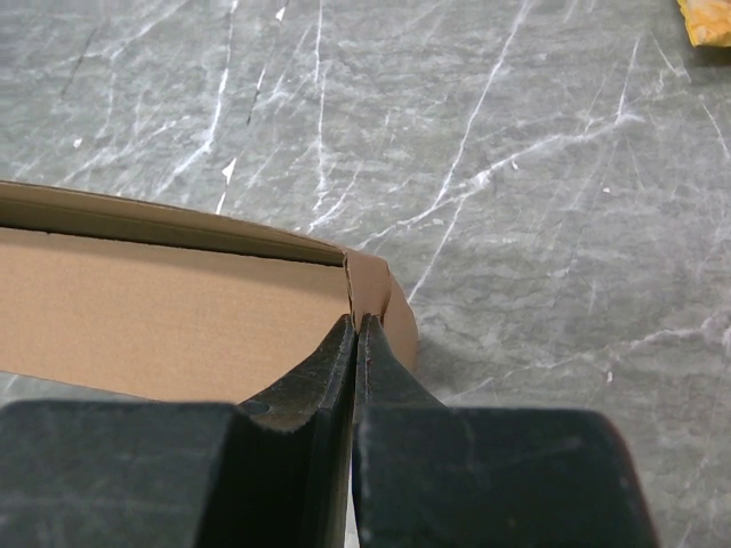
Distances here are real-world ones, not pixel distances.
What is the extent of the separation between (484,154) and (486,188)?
0.034 m

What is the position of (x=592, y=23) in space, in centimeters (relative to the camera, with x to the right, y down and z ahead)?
(21.0, -23.9, 42.7)

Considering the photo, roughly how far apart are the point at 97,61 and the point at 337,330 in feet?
1.764

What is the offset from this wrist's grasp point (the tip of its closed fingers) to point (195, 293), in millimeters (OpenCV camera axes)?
(-66, -10, 29)

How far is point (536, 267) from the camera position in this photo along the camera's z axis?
356 mm

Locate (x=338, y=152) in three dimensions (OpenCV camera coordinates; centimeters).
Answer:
(-3.2, -11.1, 41.5)

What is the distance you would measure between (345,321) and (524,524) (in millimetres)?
109

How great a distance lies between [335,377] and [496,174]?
13.14 inches

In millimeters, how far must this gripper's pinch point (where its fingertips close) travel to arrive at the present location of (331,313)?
22

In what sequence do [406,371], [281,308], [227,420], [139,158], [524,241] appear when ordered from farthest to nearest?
[139,158]
[524,241]
[281,308]
[406,371]
[227,420]

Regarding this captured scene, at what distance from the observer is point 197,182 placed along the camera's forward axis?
0.424 meters

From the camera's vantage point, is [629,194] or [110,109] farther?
[110,109]

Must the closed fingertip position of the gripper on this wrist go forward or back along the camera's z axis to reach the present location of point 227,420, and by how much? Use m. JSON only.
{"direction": "back", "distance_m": 0.116}

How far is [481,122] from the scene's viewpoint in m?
0.406

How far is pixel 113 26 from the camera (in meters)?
0.511

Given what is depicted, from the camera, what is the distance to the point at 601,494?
0.097ft

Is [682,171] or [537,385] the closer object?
[537,385]

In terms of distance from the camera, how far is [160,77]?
47.6cm

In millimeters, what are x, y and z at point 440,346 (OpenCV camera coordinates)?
(51, 57, 345)

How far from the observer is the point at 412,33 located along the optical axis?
45.1 centimetres

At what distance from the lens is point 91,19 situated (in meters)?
0.520

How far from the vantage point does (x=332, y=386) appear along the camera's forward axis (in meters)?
0.087

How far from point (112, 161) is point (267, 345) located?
38.2cm

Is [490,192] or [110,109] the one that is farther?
[110,109]

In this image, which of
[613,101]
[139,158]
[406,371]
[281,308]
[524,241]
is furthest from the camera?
[139,158]

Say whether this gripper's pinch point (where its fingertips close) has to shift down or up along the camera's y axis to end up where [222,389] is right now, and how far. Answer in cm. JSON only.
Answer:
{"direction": "down", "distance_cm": 2.5}

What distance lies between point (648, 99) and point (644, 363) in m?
0.234
